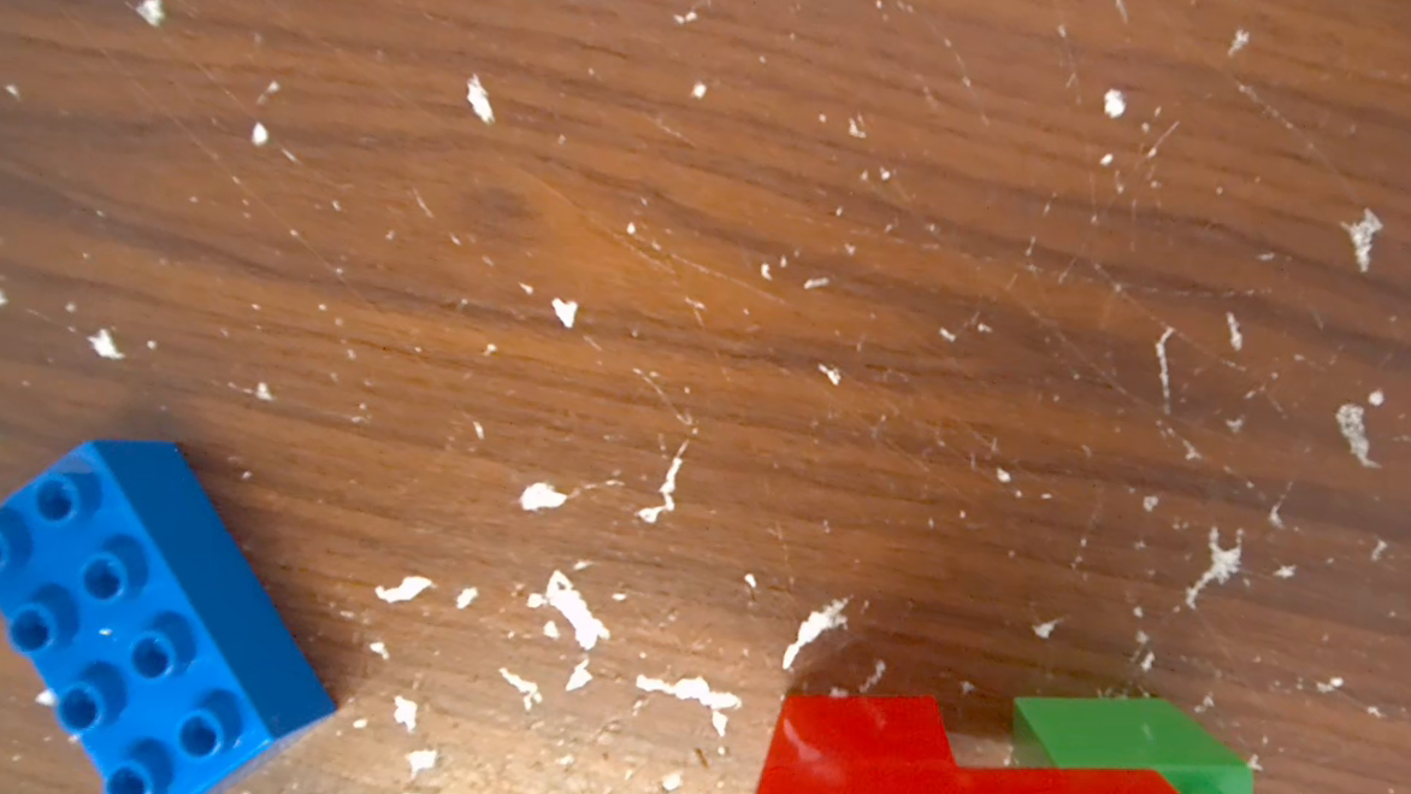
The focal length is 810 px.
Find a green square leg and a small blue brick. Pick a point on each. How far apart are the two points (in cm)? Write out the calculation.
Green square leg: pixel (1098, 719), depth ≈ 15.6 cm
Small blue brick: pixel (111, 569), depth ≈ 15.5 cm
Gap across the image ≈ 19.1 cm
Depth gap = 15.6 - 15.5 = 0.1 cm
Straight-line distance = √(gap across the image² + depth gap²) = √(19.1² + 0.1²) = 19.1 cm
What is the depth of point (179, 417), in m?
0.17
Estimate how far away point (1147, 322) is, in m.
0.17
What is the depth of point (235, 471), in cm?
17.3
